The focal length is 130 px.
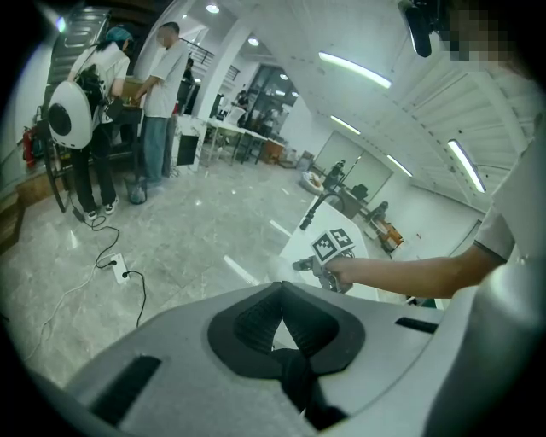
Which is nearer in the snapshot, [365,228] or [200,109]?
[200,109]

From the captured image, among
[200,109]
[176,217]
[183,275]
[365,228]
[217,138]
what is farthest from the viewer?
[365,228]

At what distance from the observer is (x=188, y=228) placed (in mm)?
1066

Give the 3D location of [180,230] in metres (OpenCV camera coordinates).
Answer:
(-0.872, 0.096, 1.003)

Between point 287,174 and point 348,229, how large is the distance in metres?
3.194

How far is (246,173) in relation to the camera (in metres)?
2.649

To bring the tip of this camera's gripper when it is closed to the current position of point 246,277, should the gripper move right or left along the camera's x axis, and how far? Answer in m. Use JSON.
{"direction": "left", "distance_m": 0.260}

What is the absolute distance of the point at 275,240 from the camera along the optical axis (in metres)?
1.521

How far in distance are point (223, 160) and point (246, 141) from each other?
2.783 ft

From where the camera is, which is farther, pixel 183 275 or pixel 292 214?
pixel 292 214

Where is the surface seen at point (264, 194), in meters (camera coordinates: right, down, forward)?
(-0.225, -0.471, 2.297)

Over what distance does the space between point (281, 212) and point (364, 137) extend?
16.056 feet

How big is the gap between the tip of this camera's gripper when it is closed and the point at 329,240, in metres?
0.214

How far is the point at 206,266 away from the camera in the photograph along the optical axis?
90.8 cm

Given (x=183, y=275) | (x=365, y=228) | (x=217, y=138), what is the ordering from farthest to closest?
(x=365, y=228) → (x=217, y=138) → (x=183, y=275)

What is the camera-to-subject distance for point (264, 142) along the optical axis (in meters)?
3.223

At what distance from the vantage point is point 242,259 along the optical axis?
3.684 ft

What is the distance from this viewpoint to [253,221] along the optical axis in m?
1.586

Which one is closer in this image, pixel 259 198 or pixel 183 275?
pixel 183 275

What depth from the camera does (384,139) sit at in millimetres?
3136

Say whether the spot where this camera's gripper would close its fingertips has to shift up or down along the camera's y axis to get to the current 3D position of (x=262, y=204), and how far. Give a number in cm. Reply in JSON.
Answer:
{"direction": "up", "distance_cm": 30.0}

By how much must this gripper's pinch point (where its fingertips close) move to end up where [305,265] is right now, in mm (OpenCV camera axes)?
(76, 79, 254)

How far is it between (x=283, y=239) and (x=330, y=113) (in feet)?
17.709

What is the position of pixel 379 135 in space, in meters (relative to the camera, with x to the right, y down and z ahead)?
(3.370, -2.821, 3.157)

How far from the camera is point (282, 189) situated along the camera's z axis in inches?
113.60

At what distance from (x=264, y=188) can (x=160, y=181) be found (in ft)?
5.688

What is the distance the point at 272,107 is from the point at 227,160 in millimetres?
4584
